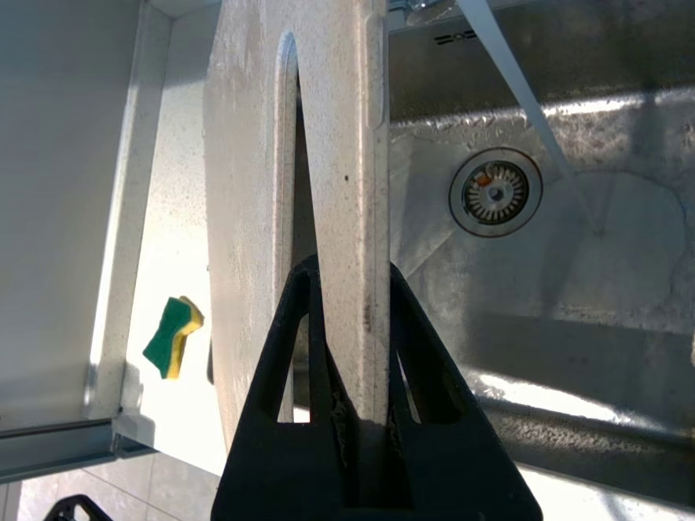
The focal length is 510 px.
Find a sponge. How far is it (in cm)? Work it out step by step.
Pixel: (182, 315)
Opposite edges: (158, 369), (190, 301)
Size in the image = sqrt((190 - 158)^2 + (369 - 301)^2) = 75 px
Actual size: about 10.3 cm
Distance = focal length * actual size / size in the image = 510 * 10.3 / 75 = 70.0 cm
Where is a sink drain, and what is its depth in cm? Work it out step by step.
Pixel: (497, 181)
Opposite edges: (450, 192), (540, 192)
Size in the image = 540 - 450 = 90 px
Actual size: about 11.5 cm
Distance = focal length * actual size / size in the image = 510 * 11.5 / 90 = 65.2 cm
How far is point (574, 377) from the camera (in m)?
0.582
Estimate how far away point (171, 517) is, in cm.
188.4
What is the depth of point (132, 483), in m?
2.038
